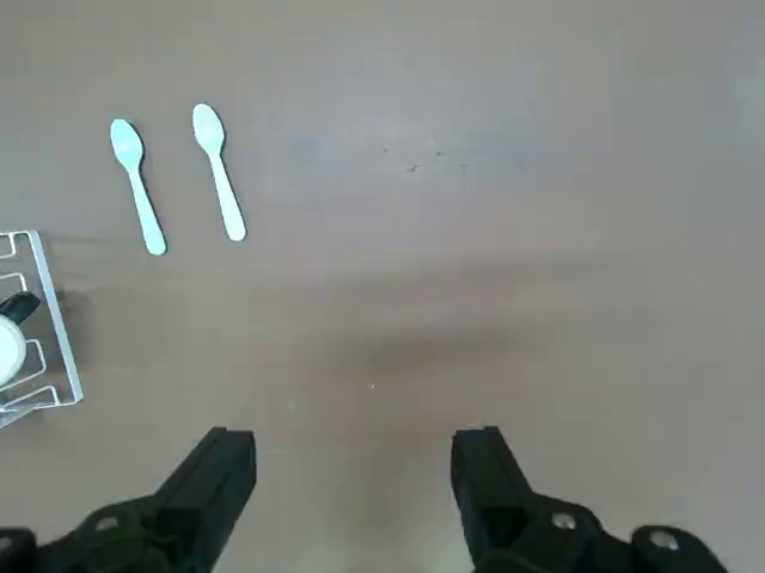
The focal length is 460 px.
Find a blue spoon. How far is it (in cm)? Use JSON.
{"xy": [218, 171], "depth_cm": 53.9}
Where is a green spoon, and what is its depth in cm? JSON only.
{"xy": [138, 185], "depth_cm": 54.4}
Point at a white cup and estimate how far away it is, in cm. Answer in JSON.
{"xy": [10, 350], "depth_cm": 47.4}
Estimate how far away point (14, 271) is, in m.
0.571
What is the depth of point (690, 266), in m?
0.545
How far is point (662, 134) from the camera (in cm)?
51.6
